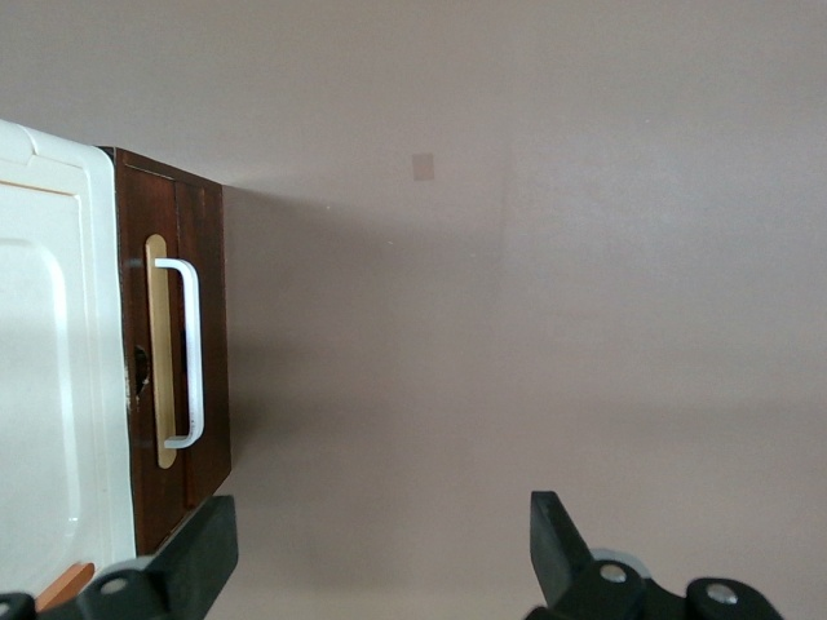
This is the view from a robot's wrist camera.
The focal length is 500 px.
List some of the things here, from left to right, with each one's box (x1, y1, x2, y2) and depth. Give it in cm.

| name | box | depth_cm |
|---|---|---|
| white plastic tray | [0, 121, 134, 594] | 33.2 |
| dark brown wooden cabinet | [105, 149, 230, 554] | 42.6 |

